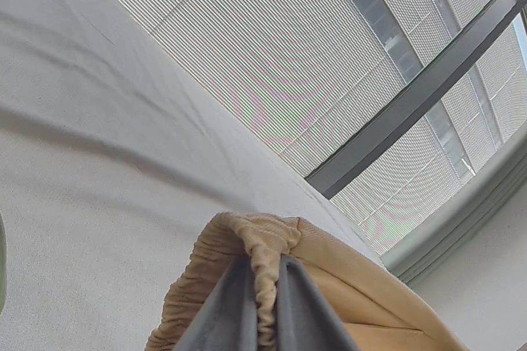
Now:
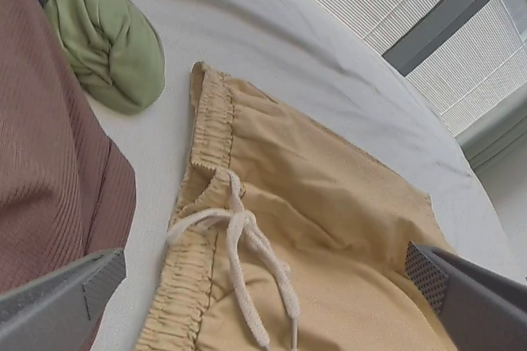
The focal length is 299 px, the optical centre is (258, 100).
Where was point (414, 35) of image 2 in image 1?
[342, 155]
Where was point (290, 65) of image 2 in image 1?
[195, 227]
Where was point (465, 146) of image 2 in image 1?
[392, 265]
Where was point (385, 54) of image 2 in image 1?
[310, 175]
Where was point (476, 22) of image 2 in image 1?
[402, 143]
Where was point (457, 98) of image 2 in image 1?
[383, 216]
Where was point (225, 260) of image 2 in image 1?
out of view
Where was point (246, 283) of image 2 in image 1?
out of view
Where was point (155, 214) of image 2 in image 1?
out of view
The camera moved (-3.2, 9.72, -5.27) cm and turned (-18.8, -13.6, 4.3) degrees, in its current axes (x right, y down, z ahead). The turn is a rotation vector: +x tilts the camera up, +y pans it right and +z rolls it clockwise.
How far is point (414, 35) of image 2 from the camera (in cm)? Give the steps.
Match in image 1: (342, 155)
Lens distortion: too large to triangulate
Estimated depth ≈ 135.0 cm
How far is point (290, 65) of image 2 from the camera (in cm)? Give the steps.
Match in image 1: (195, 227)
Lens distortion: too large to triangulate
Estimated depth ≈ 48.0 cm
